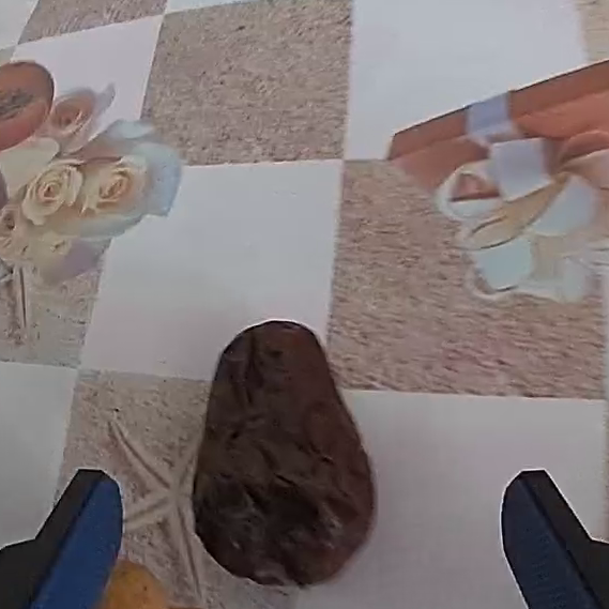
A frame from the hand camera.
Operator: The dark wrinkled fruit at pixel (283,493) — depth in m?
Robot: Approx. 0.115 m
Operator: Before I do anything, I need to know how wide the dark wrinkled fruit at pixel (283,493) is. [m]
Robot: Approx. 0.032 m
